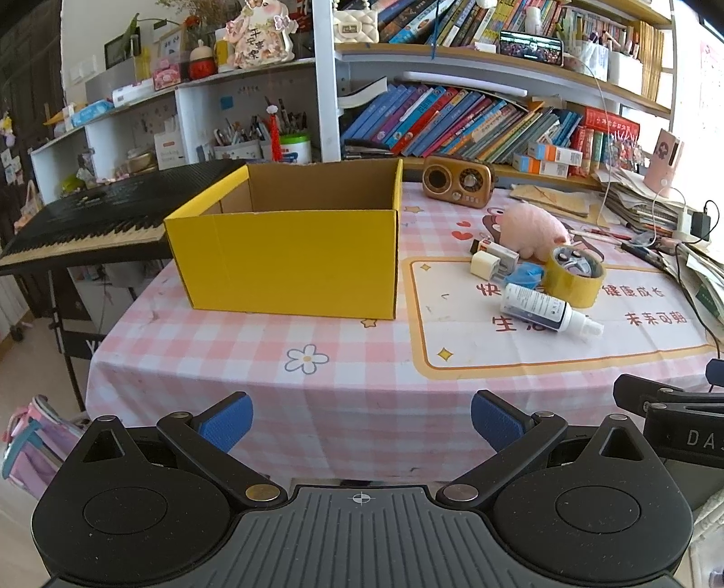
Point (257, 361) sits 11.9 in from the camera.
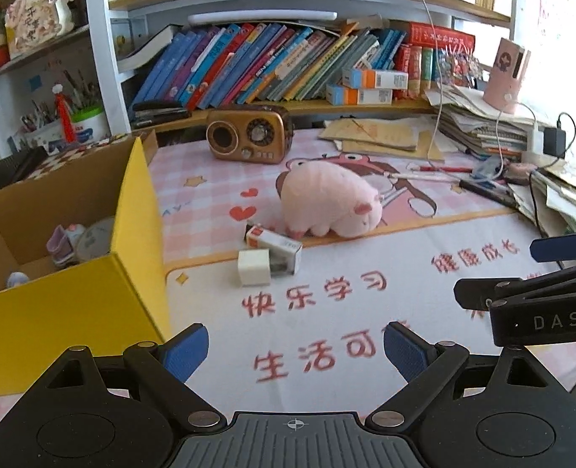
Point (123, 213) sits 7.6 in from the camera.
